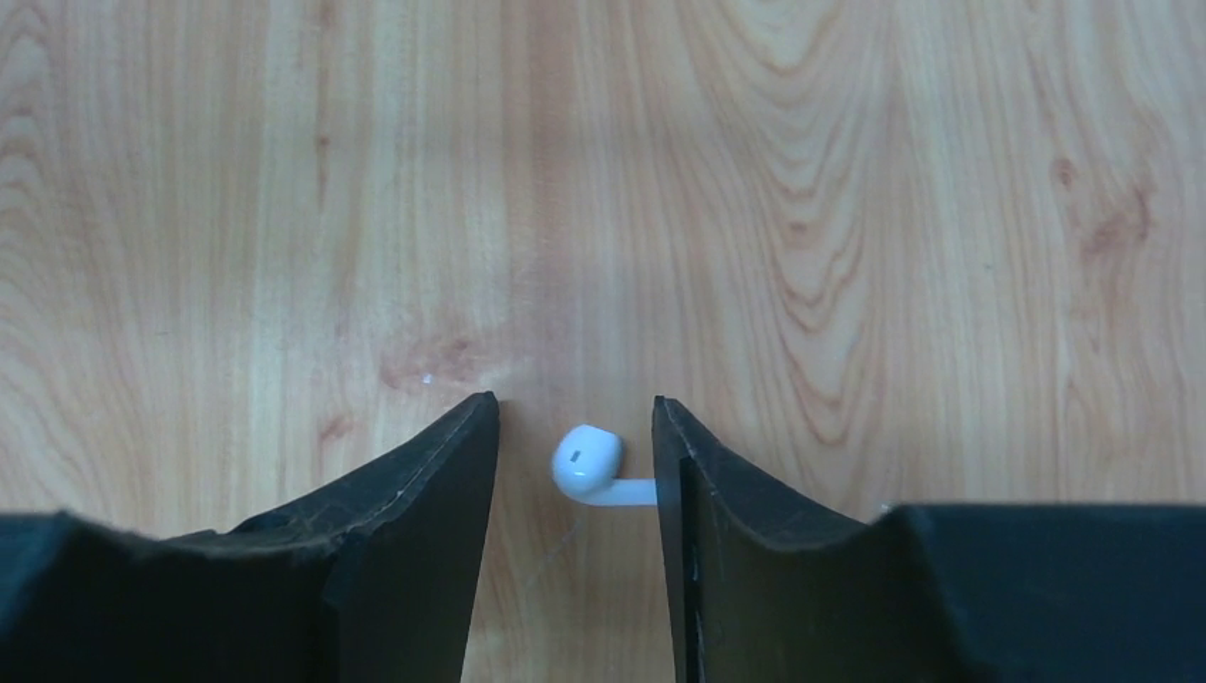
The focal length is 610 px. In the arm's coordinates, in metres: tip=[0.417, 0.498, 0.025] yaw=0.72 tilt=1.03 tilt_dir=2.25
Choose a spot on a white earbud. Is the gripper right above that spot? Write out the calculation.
White earbud: at (588, 454)
Going straight down, the gripper lands at: (572, 412)
Offset right in the image ≈ 0.003 m
Offset up in the image ≈ -0.010 m
Image right, in the arm's axes = (cos(yaw), sin(yaw)) = (cos(0.72), sin(0.72)) = (0.752, 0.659)
Image up, in the arm's axes = (-sin(yaw), cos(yaw)) = (-0.659, 0.752)
Move = offset right × image right + offset up × image up = 0.003 × (0.752, 0.659) + (-0.010) × (-0.659, 0.752) = (0.009, -0.006) m
New position = tip + move = (0.417, 0.498) + (0.009, -0.006) = (0.426, 0.492) m
Length of the move = √(0.009² + (-0.006)²) = 0.011 m
Lined up (within 0.02 m)? 0.011 < 0.02, so yes
